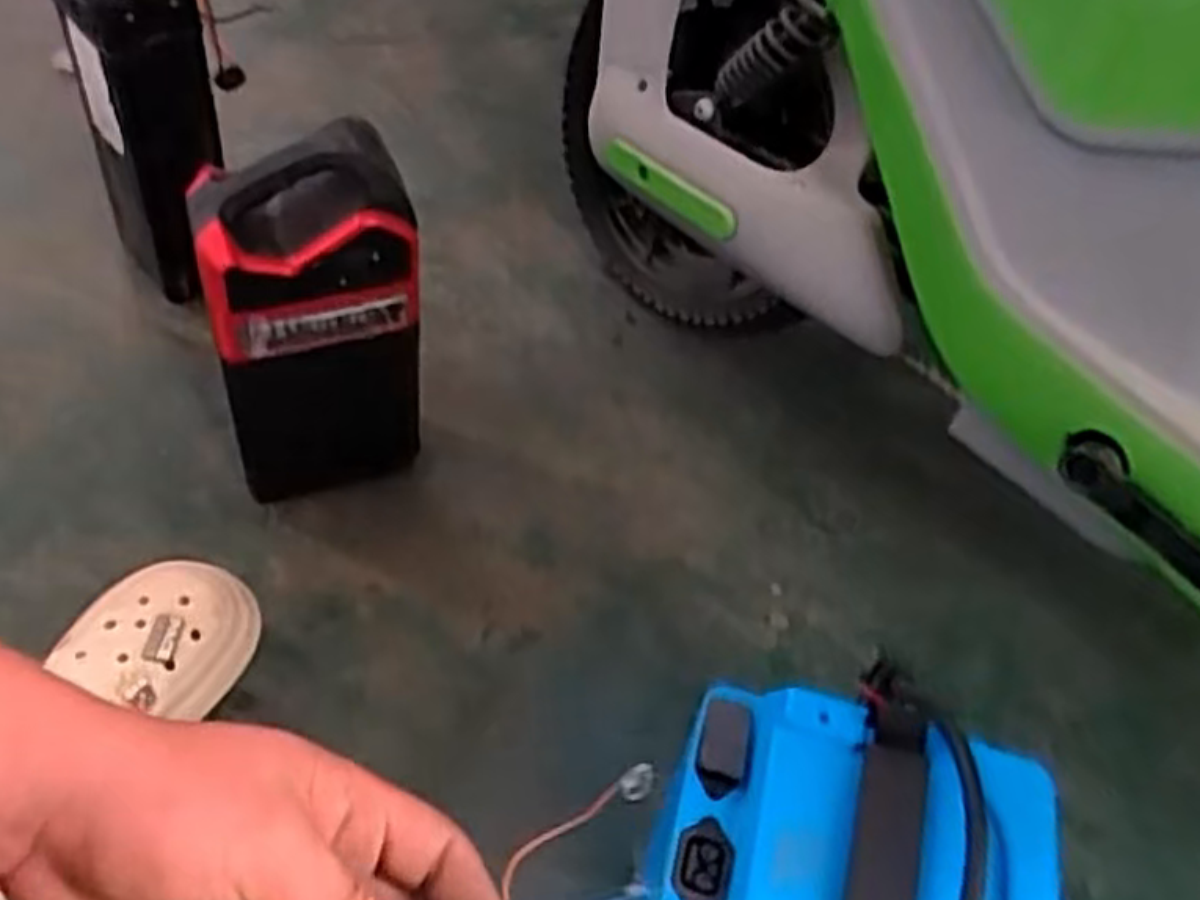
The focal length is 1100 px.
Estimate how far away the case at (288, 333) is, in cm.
86.4
